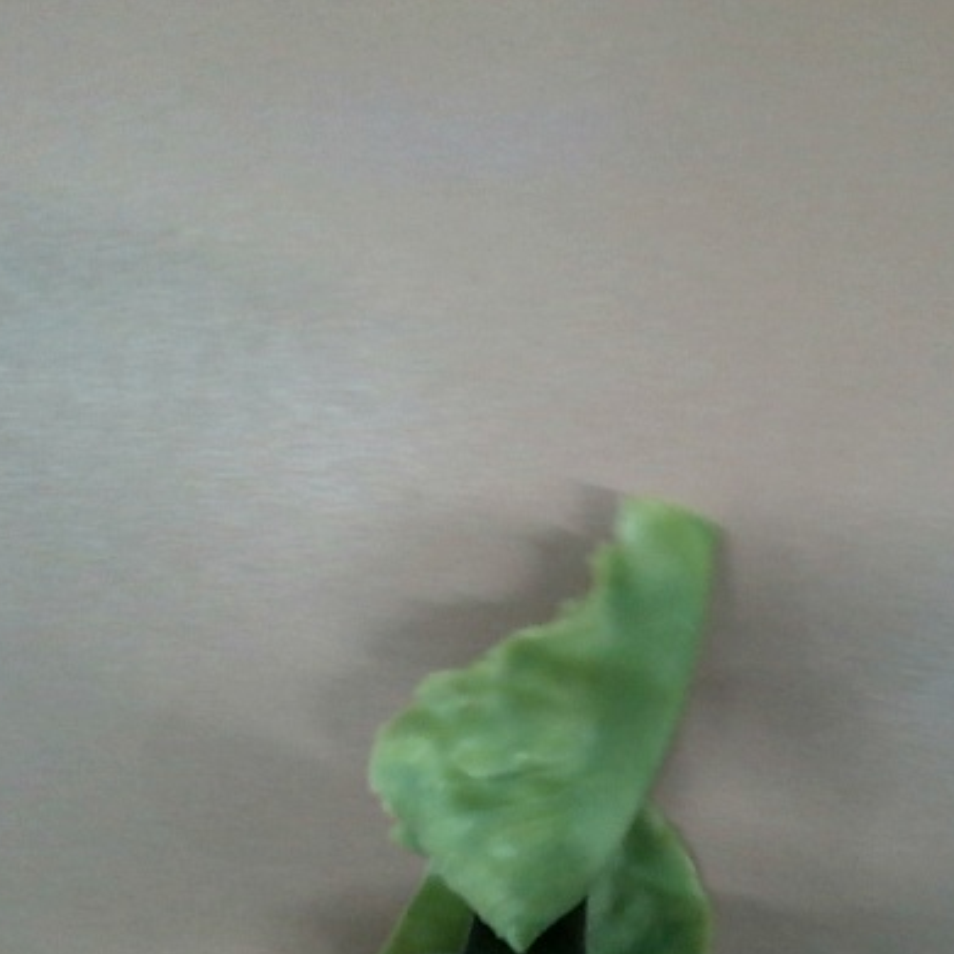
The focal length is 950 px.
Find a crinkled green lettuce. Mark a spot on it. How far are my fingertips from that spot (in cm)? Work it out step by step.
Where the fingertips would meet: at (533, 951), depth ≈ 16.4 cm
Crinkled green lettuce: at (518, 764), depth ≈ 14.0 cm
Ahead = object depth - fingertip depth = 14.0 - 16.4 = -2.4 cm
Right of the fingertips ≈ -0.1 cm
Down from the fingertips ≈ -3.7 cm
Straight-line distance = √(ahead² + right² + down²) = √((-2.4)² + (-0.1)² + (-3.7)²) = 4.4 cm
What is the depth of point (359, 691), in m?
0.159
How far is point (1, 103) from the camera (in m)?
0.152
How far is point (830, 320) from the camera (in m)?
0.155
